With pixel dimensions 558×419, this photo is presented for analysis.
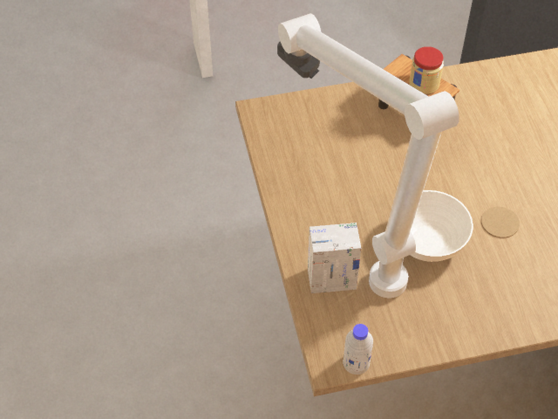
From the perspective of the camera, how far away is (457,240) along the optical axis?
223.4 cm

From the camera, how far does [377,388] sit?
280.5cm

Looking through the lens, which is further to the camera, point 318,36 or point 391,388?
point 391,388

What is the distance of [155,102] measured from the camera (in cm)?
347.0

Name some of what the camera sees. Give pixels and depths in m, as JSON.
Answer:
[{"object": "bottle", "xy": [357, 350], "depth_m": 1.976}, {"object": "coaster", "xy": [500, 222], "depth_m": 2.283}]

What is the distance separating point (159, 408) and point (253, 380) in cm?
27.6

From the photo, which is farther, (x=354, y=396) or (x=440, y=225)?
(x=354, y=396)

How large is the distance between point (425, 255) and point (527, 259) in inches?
10.05

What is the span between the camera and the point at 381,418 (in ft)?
9.023

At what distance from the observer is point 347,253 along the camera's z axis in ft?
6.756

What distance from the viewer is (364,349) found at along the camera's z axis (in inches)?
77.81

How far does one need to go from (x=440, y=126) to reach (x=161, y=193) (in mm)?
1697

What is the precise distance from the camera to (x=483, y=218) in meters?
2.289

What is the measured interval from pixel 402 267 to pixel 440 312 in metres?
0.129

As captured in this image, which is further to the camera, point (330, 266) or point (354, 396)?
point (354, 396)

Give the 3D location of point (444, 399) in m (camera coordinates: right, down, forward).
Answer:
(0.467, 0.536, 2.785)

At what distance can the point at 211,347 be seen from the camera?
288.4 cm

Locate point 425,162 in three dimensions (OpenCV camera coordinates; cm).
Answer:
(26.4, -8.4, 176.8)
